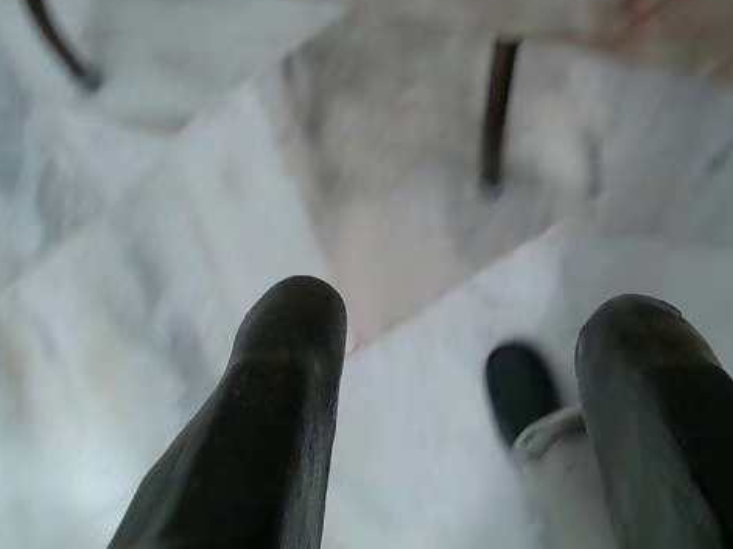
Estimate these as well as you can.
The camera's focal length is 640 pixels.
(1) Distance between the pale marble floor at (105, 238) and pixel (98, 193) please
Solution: Just about 52 mm.
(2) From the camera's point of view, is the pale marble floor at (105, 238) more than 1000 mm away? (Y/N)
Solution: N
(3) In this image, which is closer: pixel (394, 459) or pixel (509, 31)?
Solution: Pixel (509, 31).
